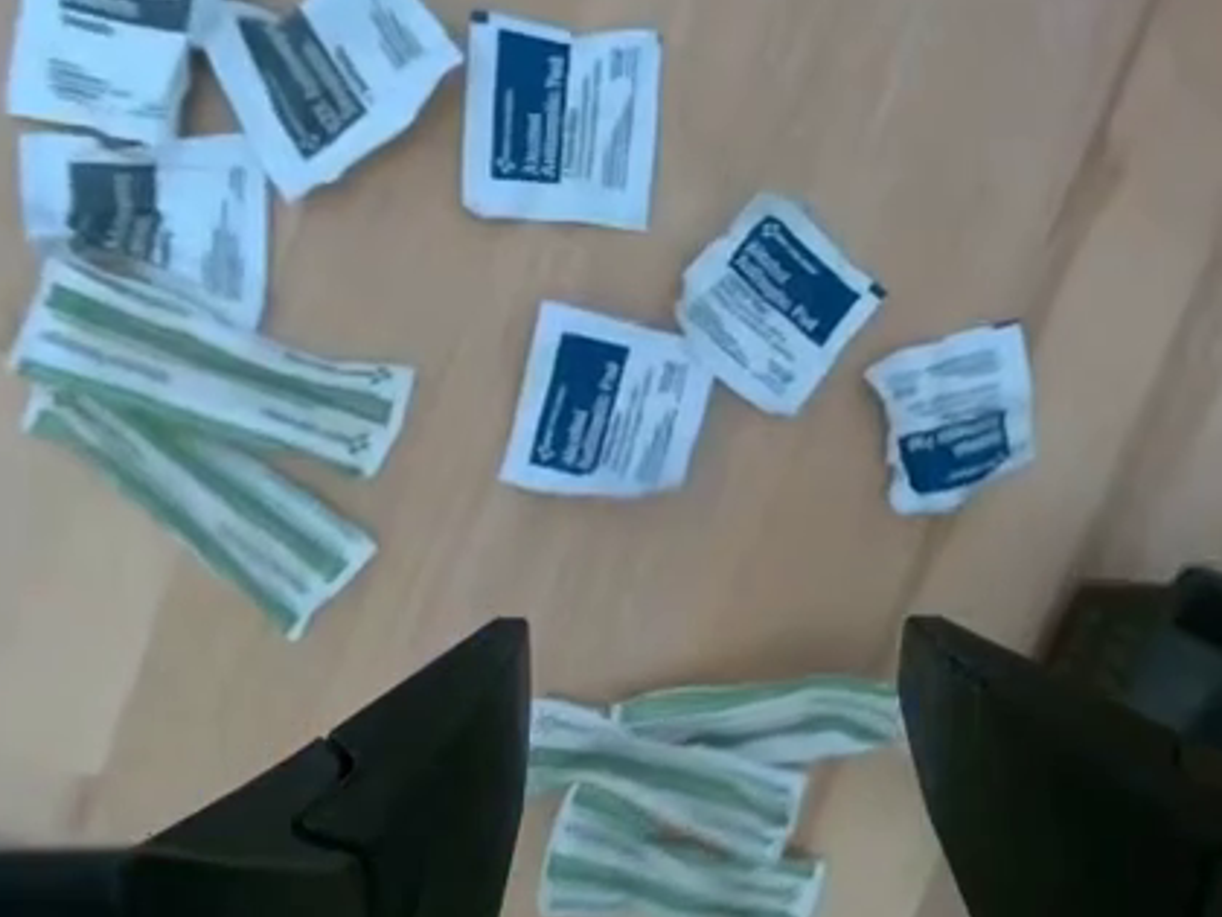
The true width of the small white packet at (562,85) is 4.8 centimetres.
